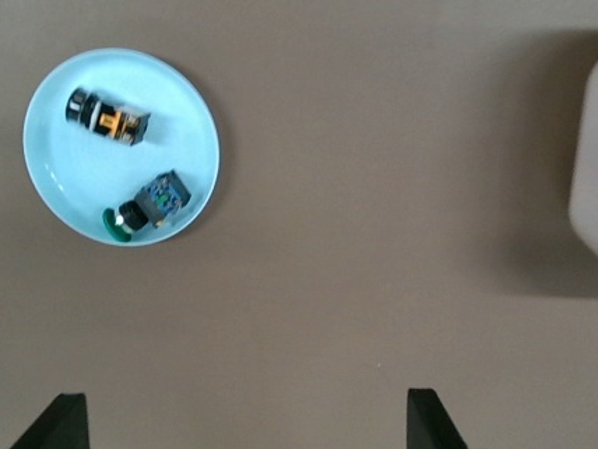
<question>What would it take, sideways and vertically, for the arm to point at the orange switch at column 106, row 119? Roughly is fine.</question>
<answer>left: 15 cm, up: 10 cm</answer>
<question>Looking down the gripper's axis, how far ahead of the tips is the orange switch at column 106, row 119? Roughly is fine.</question>
<answer>about 32 cm</answer>
